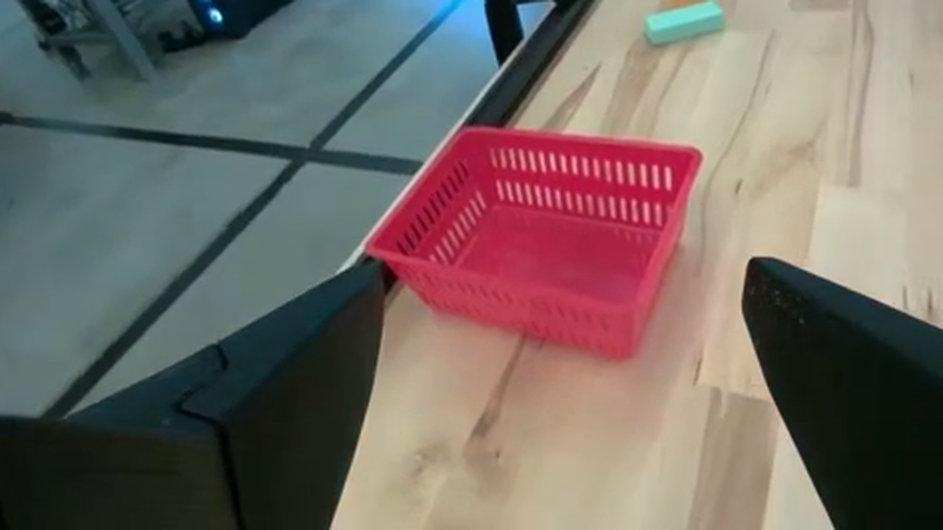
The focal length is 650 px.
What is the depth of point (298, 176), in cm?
212.7
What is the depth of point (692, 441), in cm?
28.0
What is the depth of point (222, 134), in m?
2.492
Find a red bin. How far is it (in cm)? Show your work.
Position in the image: (547, 240)
Opposite edges: (498, 325), (554, 133)
Apparent size = √((554 − 498)² + (325 − 133)²) = 200 px
Physical size ≈ 11.6 cm
Depth = focal length × physical size ÷ apparent size = 650 × 11.6 ÷ 200 = 37.7 cm
